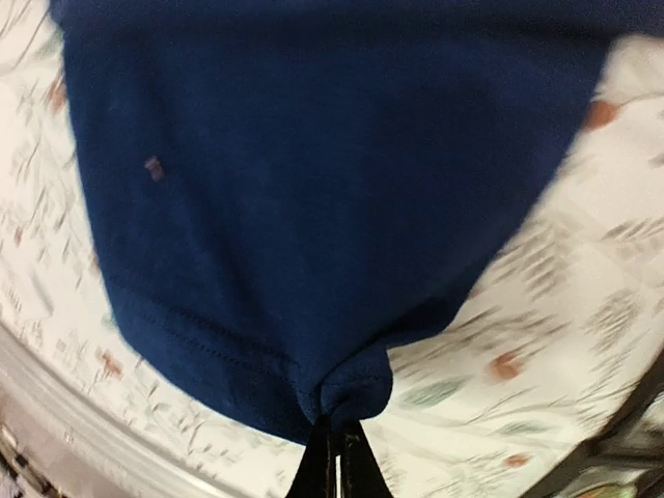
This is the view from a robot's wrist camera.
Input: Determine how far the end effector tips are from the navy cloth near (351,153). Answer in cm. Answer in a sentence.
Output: That's about 7.6 centimetres.
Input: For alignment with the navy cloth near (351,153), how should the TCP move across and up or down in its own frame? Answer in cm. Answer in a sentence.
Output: Shift 0.3 centimetres right and 7.2 centimetres up.
